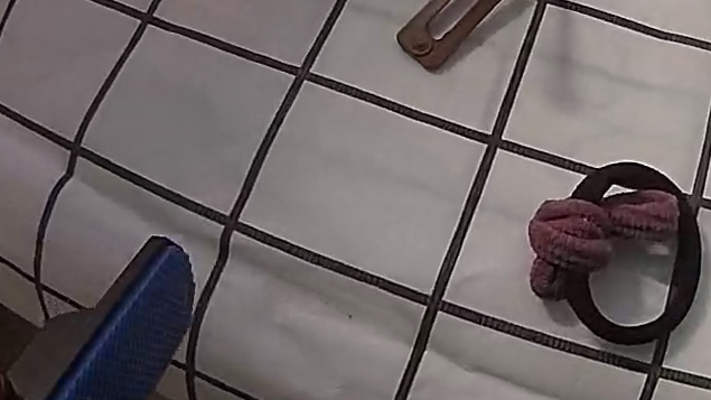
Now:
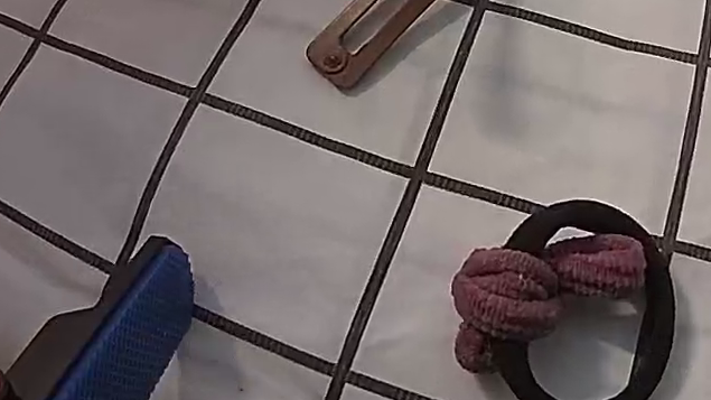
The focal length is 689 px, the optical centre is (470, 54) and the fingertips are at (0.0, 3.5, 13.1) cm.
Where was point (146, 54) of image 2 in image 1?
[251, 36]
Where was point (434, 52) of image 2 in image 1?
[506, 39]
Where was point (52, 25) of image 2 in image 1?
[157, 8]
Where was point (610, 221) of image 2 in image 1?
[651, 179]
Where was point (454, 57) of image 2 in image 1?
[522, 44]
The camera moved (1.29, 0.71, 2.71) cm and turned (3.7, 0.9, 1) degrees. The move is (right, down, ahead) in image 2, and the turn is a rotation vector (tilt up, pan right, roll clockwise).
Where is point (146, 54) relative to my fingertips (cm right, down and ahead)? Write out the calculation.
In image 1: (251, 36)
Lens distortion: too large to triangulate
Depth by eye ≈ 13.6 cm
Right of the camera ≈ -7.0 cm
Down from the camera ≈ 0.0 cm
Offset = (right, down, depth) − fingertips = (-7.0, 0.0, 13.6) − (0.0, 3.5, 13.1) = (-7.0, -3.5, 0.5) cm
Would the fingertips close on that exact spot? no
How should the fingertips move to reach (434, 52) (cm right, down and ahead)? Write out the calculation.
In image 1: (506, 39)
Lens distortion: small
With the camera's turn undone = (506, 39) rotated by (-3.7, -0.9, -1) degrees = (495, 83)
Shift in x = 495 − 434 = 61 px
Pixels from centre = 495 − 470 = 25 px
Depth = (focal length × move right − pixels from centre × move ahead) ÷ shift = (689 × 1.29 − 25 × 2.71) ÷ 61 = (888.81 − 67.75) ÷ 61 = 821.06 ÷ 61 = 13.5 cm
Right of the camera = (x − centre x) × depth ÷ focal length = (434 − 470) × 13.5 ÷ 689 = -0.7 cm
Down from the camera = (y − centre y) × depth ÷ focal length = (52 − 54) × 13.5 ÷ 689 = 0.0 cm
Offset = (right, down, depth) − fingertips = (-0.7, 0.0, 13.5) − (0.0, 3.5, 13.1) = (-0.7, -3.5, 0.4) cm
Would the fingertips close on that exact spot? no
